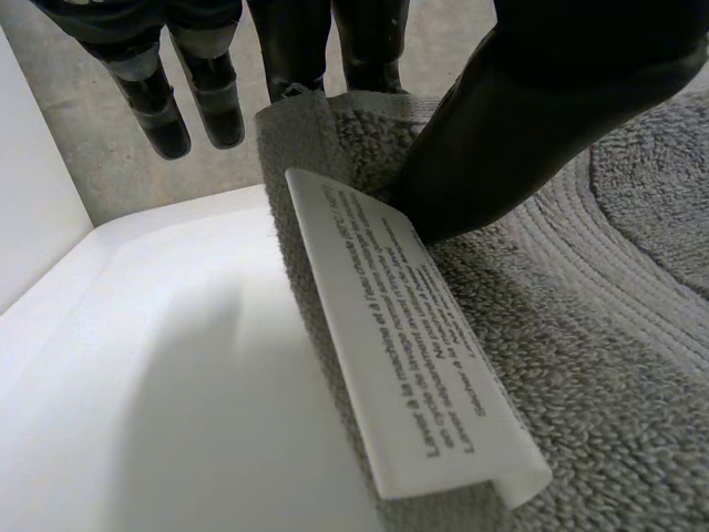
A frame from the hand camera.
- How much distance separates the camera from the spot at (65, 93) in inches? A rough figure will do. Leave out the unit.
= 19
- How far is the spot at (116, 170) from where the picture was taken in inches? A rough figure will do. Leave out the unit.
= 21
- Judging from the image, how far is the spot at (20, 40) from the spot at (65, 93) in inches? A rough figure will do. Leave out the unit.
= 2
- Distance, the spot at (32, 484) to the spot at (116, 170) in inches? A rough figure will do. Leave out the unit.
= 17
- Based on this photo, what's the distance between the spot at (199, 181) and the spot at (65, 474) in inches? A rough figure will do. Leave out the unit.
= 17
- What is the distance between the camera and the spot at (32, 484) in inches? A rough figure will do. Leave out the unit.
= 7
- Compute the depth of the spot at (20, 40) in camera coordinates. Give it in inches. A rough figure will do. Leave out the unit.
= 18
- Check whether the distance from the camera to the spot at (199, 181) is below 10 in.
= no
